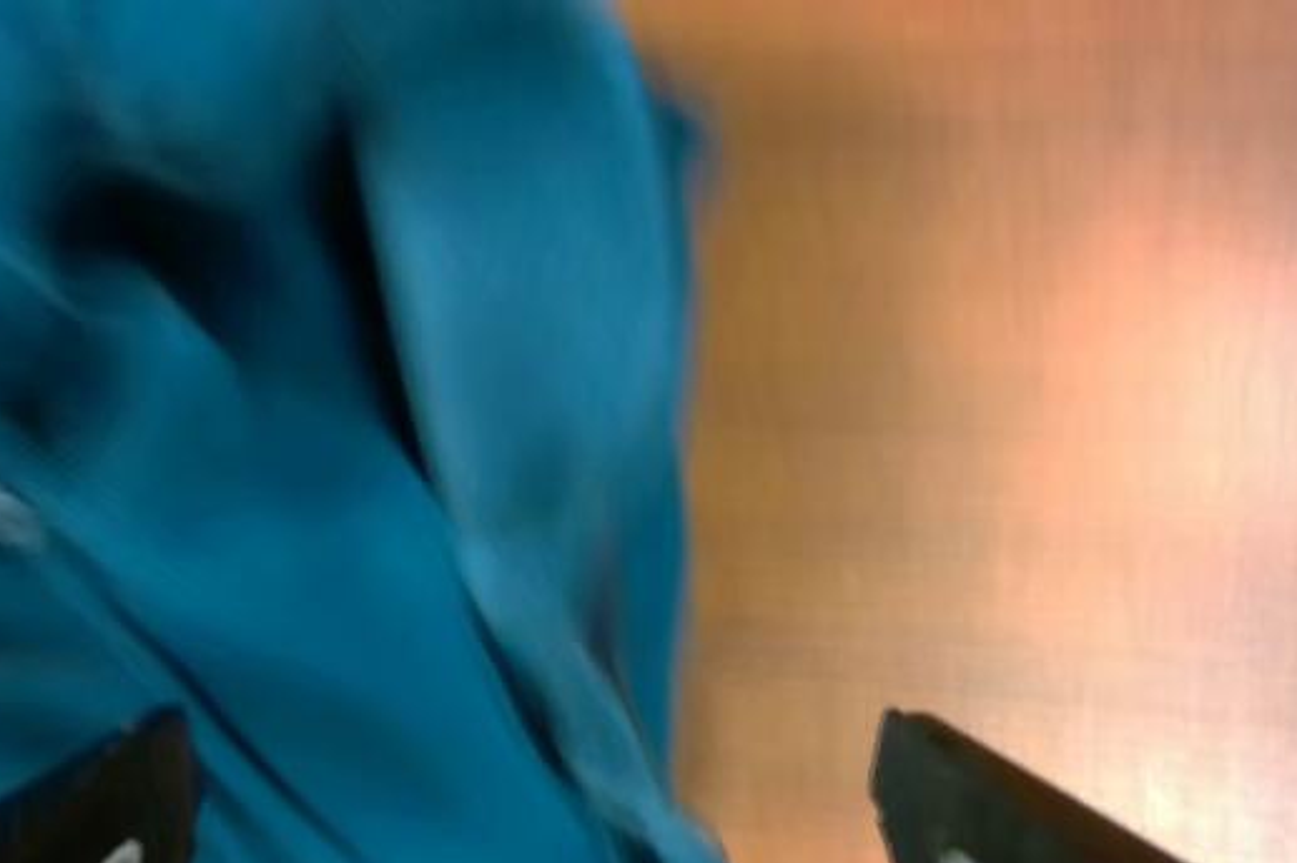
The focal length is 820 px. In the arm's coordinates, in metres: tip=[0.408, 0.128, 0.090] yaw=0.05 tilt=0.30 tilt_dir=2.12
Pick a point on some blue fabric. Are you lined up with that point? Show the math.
Blue fabric: at (352, 490)
Spot straight below the gripper: (615, 536)
Offset right in the image ~ -0.061 m
Offset up in the image ~ 0.008 m
Image right, in the arm's axes = (cos(yaw), sin(yaw)) = (cos(0.05), sin(0.05)) = (0.999, 0.050)
Image up, in the arm's axes = (-sin(yaw), cos(yaw)) = (-0.050, 0.999)
Move = offset right * image right + offset up * image up = -0.061 * (0.999, 0.050) + 0.008 * (-0.050, 0.999) = (-0.061, 0.005) m
Goal = tip + move = (0.408, 0.128) + (-0.061, 0.005) = (0.347, 0.133) m
Distance to move = sqrt((-0.061)**2 + 0.005**2) = 0.061 m
Lined up (within 0.02 m)? 0.061 >= 0.02, so no
